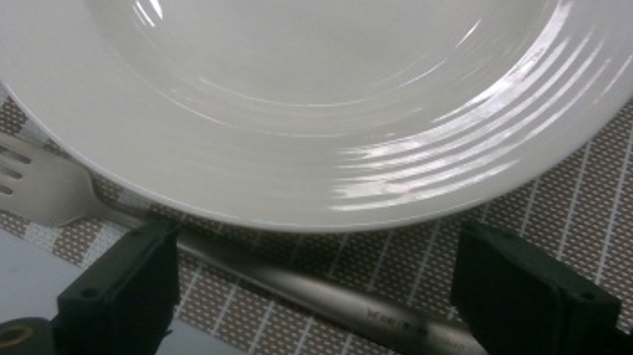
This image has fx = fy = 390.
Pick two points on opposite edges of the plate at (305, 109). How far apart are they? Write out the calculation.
True span ≈ 14.3 cm
Edges: (27, 116), (612, 116)
Span in the image = 612 - 27 = 585 px
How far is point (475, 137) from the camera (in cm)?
10.0
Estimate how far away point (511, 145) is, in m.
0.096
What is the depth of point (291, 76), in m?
0.129
